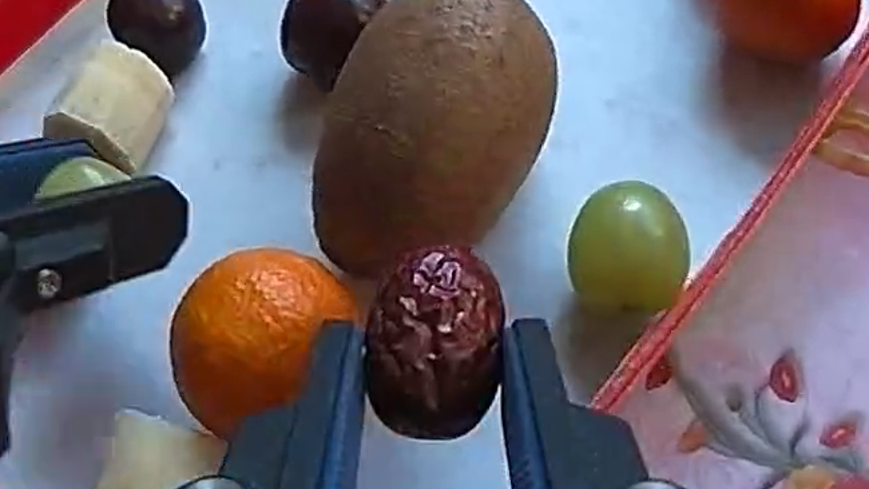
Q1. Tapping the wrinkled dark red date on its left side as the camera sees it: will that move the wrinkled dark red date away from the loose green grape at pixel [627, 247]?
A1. No

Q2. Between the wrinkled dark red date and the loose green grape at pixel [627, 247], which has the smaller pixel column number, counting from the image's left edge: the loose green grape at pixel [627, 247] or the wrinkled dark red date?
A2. The wrinkled dark red date

